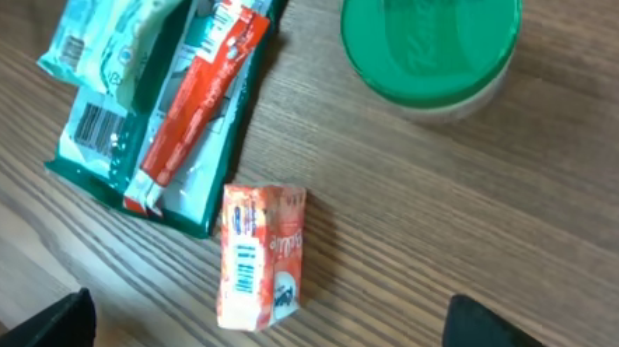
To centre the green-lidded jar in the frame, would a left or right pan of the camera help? Right.
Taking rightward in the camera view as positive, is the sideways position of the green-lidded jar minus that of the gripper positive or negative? Positive.
